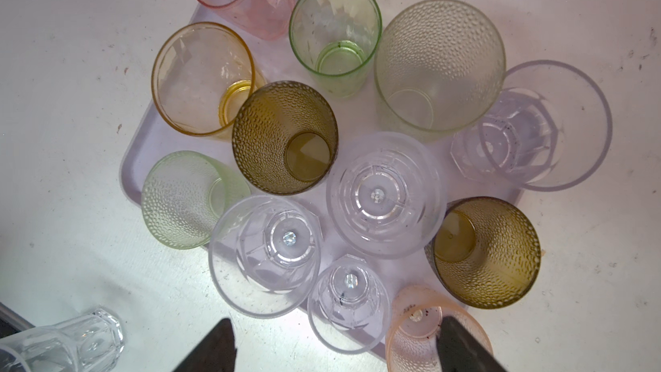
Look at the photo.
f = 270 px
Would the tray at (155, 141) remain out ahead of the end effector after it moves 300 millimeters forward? no
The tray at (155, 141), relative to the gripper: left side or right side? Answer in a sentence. Compared with the jaws, the tray at (155, 141) is off to the left.
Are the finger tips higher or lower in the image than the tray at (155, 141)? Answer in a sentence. In the image, the finger tips appear lower than the tray at (155, 141).
